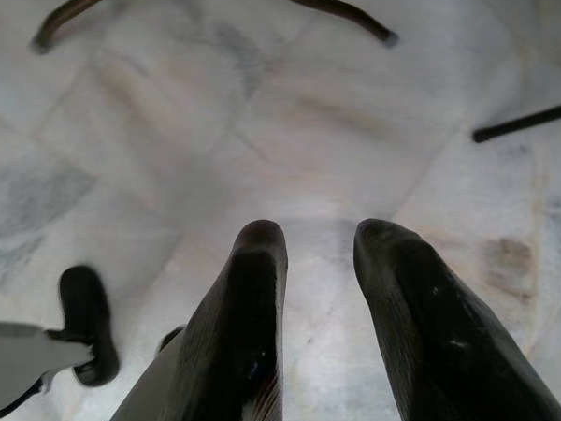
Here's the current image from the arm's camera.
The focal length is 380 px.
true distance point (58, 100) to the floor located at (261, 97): 0.361 m
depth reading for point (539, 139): 0.698 m
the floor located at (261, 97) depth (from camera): 0.672 m
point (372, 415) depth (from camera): 0.644 m
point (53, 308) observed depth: 0.642 m
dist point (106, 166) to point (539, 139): 0.791 m
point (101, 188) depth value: 0.656 m
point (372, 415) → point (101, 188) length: 0.608 m
